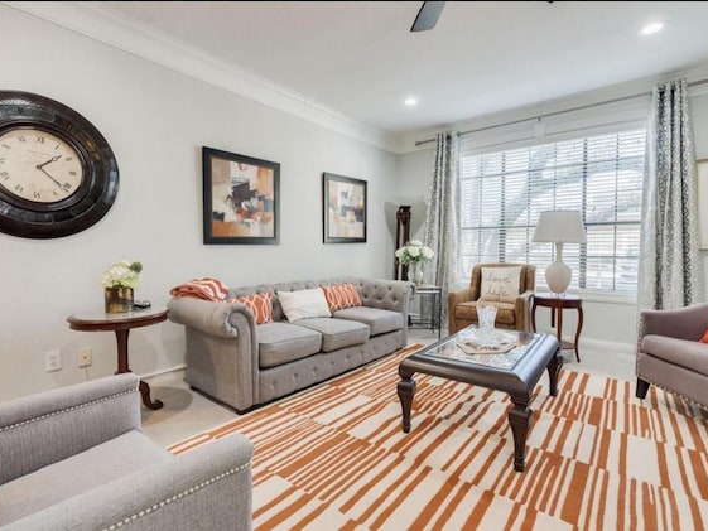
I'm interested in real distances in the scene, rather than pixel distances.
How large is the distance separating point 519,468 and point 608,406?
1107 millimetres

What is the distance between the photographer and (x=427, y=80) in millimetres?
3110

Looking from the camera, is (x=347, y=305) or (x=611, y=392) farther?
(x=347, y=305)

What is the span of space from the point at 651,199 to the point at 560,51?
9.76ft

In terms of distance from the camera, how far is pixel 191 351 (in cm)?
263

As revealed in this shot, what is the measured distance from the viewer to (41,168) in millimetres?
2179

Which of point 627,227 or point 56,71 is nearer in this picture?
point 56,71

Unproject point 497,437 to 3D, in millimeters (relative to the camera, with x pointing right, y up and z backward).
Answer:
(785, -936, -2018)

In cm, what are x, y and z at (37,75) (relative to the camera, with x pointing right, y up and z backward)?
(-185, 111, -217)

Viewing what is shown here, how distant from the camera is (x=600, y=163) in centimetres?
373

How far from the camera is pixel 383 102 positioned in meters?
3.72

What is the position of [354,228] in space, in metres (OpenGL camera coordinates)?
(0.00, 0.44, -4.48)

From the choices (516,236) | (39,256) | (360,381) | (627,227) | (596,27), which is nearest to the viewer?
(596,27)

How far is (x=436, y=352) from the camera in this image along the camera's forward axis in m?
2.21

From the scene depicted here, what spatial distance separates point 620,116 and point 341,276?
126 inches

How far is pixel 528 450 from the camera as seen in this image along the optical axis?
1.89 m

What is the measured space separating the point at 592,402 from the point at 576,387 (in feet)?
0.87

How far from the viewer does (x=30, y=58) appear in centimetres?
213

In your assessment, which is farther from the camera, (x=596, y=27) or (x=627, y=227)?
(x=627, y=227)

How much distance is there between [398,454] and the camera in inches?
73.3

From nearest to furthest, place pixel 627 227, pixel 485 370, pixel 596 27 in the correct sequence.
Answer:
pixel 596 27 < pixel 485 370 < pixel 627 227

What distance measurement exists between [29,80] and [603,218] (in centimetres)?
471

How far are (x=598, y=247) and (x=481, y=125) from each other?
1869 millimetres
